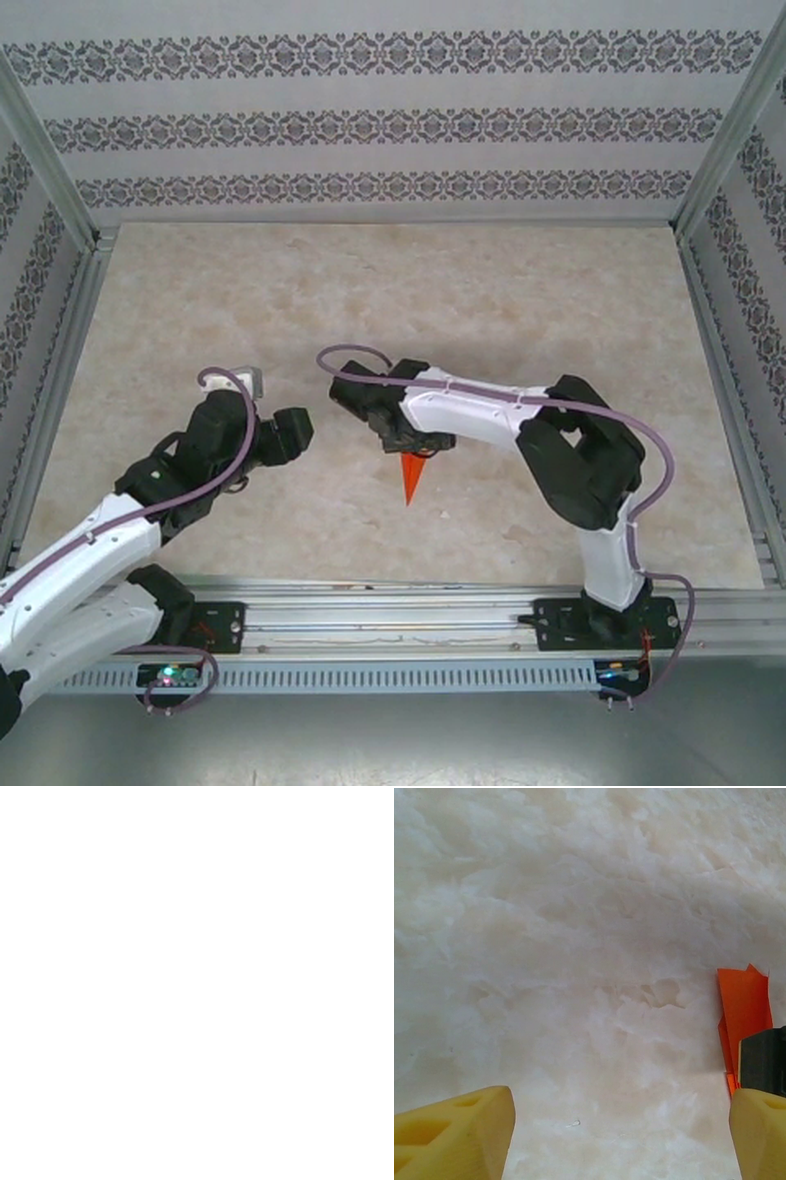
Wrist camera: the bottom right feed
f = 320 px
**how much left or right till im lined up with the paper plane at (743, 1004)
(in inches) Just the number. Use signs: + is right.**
4.7

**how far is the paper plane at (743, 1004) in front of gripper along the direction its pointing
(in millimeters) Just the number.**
204

